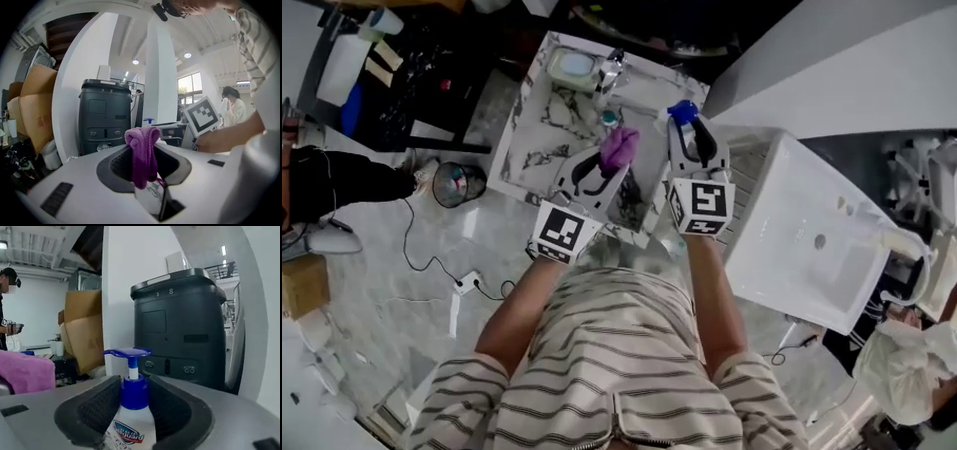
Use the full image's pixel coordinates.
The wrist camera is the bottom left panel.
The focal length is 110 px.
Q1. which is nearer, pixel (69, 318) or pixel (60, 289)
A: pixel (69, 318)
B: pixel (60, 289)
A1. A

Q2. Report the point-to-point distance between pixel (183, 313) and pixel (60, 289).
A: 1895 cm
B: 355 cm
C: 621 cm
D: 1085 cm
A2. B

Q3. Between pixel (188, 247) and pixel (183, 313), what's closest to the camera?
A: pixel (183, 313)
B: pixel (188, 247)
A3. A

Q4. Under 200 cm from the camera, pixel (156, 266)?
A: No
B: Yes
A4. B

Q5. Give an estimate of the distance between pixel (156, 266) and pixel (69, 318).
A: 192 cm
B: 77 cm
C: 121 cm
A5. C

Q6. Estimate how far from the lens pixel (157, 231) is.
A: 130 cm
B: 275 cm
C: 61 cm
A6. A

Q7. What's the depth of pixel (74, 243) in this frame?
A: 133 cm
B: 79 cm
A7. A

